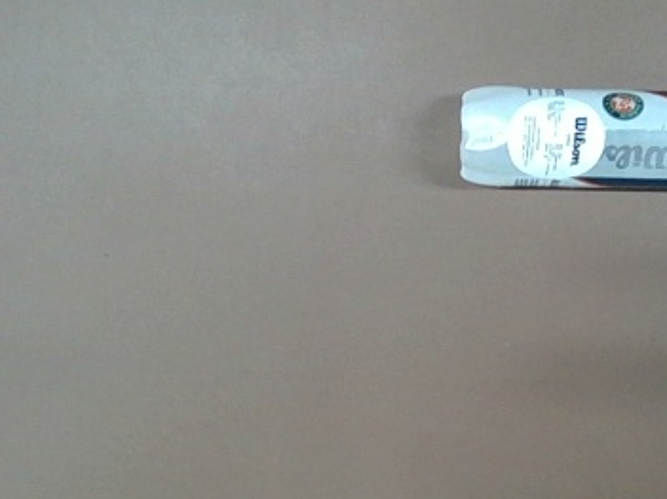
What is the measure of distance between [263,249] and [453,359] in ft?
0.623

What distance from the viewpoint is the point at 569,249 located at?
60.2 centimetres

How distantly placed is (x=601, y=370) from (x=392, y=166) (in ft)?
0.828

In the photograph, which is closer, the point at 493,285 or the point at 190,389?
the point at 493,285

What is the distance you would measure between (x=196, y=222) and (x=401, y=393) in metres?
0.231

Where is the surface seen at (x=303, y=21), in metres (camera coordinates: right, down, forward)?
(-0.023, -0.184, 0.617)

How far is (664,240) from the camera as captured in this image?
0.586 meters

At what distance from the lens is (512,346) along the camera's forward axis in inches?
24.49

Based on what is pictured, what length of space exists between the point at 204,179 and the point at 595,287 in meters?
0.345

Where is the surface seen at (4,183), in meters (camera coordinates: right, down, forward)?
(-0.280, -0.056, 0.683)

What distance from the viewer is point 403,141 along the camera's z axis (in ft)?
2.018

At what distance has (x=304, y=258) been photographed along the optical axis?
2.115 feet

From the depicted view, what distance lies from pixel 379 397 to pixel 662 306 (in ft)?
0.849

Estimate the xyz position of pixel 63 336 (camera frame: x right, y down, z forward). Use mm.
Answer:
(-238, 79, 695)

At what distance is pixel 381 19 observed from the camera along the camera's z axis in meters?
0.605

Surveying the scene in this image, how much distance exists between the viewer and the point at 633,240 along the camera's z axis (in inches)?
23.27

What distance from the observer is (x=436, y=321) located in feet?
2.071

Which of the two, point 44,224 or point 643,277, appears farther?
point 44,224

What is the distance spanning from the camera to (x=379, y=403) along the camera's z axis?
0.651 m

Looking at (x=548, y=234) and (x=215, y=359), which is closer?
(x=548, y=234)

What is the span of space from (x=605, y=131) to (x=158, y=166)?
37.0 cm
